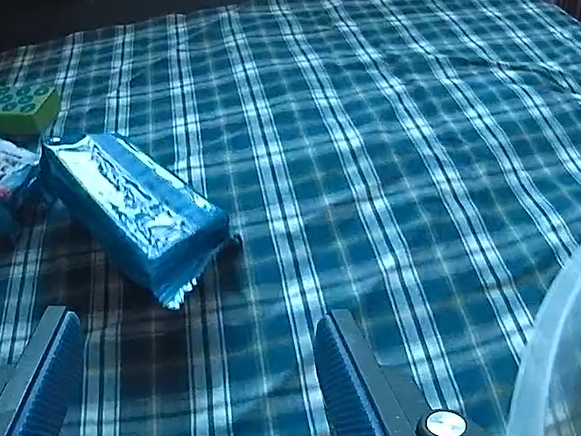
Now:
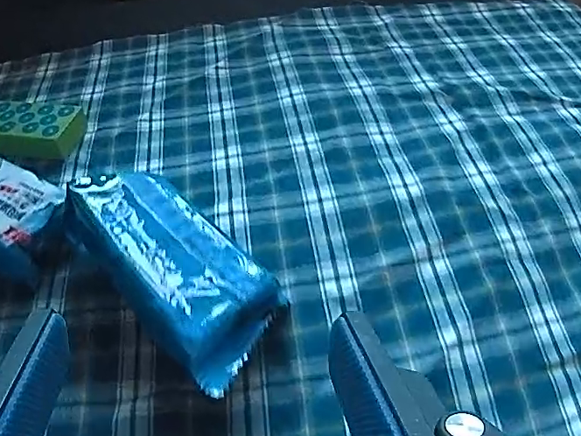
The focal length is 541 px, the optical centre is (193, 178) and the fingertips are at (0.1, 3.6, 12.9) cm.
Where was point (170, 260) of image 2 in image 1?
[133, 199]
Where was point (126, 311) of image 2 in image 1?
[96, 253]
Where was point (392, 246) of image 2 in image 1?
[334, 189]
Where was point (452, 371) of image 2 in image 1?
[392, 292]
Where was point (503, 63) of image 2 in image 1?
[444, 35]
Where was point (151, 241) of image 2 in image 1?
[116, 186]
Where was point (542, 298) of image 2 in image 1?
[477, 230]
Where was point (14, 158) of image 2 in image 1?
out of view
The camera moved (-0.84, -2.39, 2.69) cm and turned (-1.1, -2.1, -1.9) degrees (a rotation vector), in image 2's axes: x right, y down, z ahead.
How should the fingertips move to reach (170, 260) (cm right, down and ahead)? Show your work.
Same point in image 1: (133, 199)
Lens distortion: small
Corrected for the turn = (133, 199) rotated by (1.1, 2.1, 1.9) degrees = (153, 187)
Parallax in y = 187 − 260 = -73 px
Pixels from centre = 187 − 178 = 9 px
Depth = (focal length × move down − pixels from centre × move ahead) ÷ parallax = (541 × (-2.39) − 9 × 2.69) ÷ (-73) = (-1292.99 − 24.21) ÷ (-73) = -1317.2 ÷ (-73) = 18.0 cm
Right of the camera = (x − centre x) × depth ÷ focal length = (170 − 193) × 18.0 ÷ 541 = -0.8 cm
Down from the camera = (y − centre y) × depth ÷ focal length = (260 − 178) × 18.0 ÷ 541 = 2.7 cm
From the fingertips = (right, down, depth) − fingertips = (-0.8, 2.7, 18.0) − (0.1, 3.6, 12.9) = (-0.9, -0.9, 5.1) cm
If I closed now, would that point be between the fingertips? no
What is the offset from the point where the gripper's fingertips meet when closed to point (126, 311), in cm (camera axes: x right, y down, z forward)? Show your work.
Same point in image 1: (96, 253)
Lens distortion: small
Corrected for the turn = (96, 253) rotated by (1.1, 2.1, 1.9) degrees = (114, 239)
Parallax in y = 239 − 311 = -72 px
Pixels from centre = 239 − 178 = 61 px
Depth = (focal length × move down − pixels from centre × move ahead) ÷ parallax = (541 × (-2.39) − 61 × 2.69) ÷ (-72) = (-1292.99 − 164.09) ÷ (-72) = -1457.08 ÷ (-72) = 20.2 cm
Right of the camera ≈ -2.6 cm
Down from the camera ≈ 5.1 cm
From the fingertips = (right, down, depth) − fingertips = (-2.6, 5.1, 20.2) − (0.1, 3.6, 12.9) = (-2.7, 1.5, 7.3) cm
If I closed now, would that point be between the fingertips? no
